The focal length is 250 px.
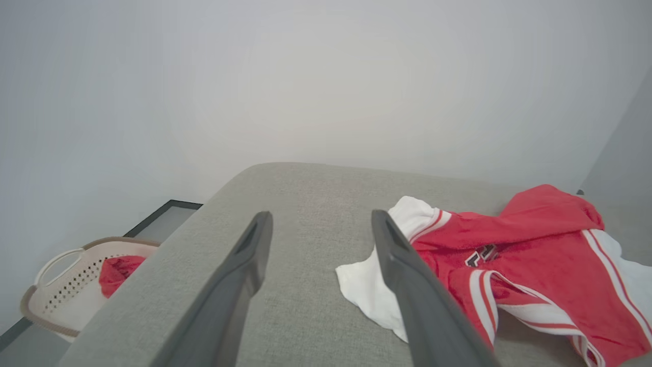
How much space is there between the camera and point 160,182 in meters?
0.94

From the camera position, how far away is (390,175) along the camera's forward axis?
456mm

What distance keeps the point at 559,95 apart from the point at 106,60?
3.949 feet

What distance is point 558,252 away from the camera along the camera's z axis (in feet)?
0.79

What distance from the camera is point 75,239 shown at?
2.154ft

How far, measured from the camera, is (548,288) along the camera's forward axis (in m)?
0.23

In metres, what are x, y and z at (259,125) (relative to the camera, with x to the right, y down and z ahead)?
(-0.204, -0.154, 0.757)

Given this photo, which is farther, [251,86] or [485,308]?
[251,86]

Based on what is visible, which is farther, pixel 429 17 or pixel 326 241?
pixel 429 17

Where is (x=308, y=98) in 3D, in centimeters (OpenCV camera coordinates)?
(-4.9, -21.2, 68.5)

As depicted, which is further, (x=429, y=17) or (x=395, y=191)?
(x=429, y=17)

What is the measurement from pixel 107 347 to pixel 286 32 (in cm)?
65.1

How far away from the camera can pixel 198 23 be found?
24.24 inches

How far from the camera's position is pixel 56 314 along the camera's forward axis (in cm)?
48.6

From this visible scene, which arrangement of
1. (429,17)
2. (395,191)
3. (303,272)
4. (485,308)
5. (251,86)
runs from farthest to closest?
(251,86)
(429,17)
(395,191)
(303,272)
(485,308)

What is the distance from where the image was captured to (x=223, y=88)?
28.07 inches

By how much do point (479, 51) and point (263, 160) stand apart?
65.4 centimetres

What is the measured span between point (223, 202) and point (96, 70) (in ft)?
2.16

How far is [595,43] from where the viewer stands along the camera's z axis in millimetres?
504

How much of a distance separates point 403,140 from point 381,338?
0.56m

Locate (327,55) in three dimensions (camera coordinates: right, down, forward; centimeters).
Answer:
(0.3, -29.8, 61.7)

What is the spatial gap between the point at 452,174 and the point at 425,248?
1.764 ft

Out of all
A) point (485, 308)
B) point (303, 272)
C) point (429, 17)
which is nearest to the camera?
point (485, 308)
